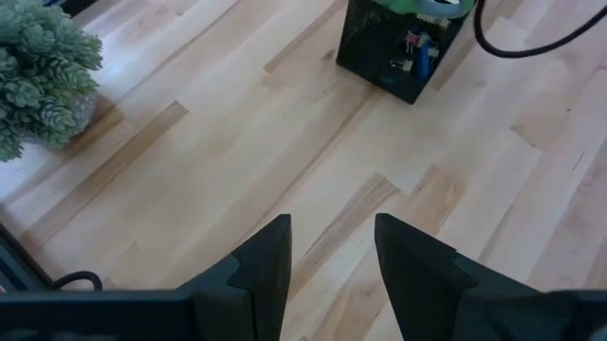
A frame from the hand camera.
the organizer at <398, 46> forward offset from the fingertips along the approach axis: 29.9 cm
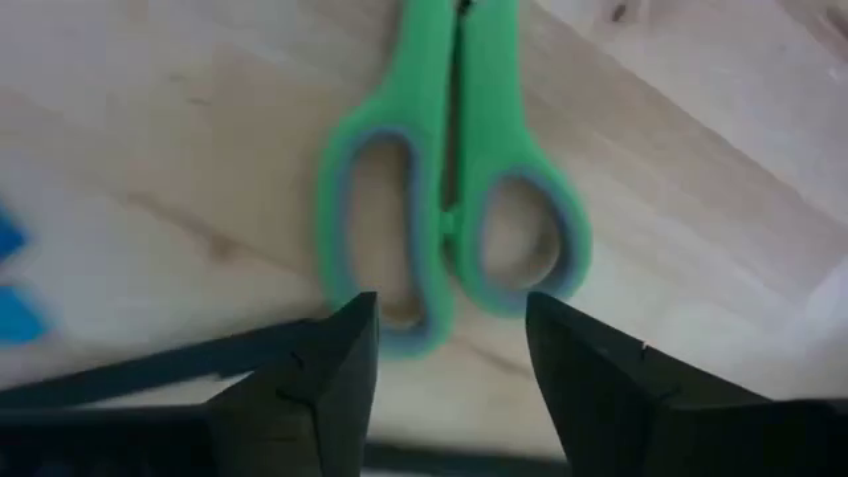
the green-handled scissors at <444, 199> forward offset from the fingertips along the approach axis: 1.4 cm
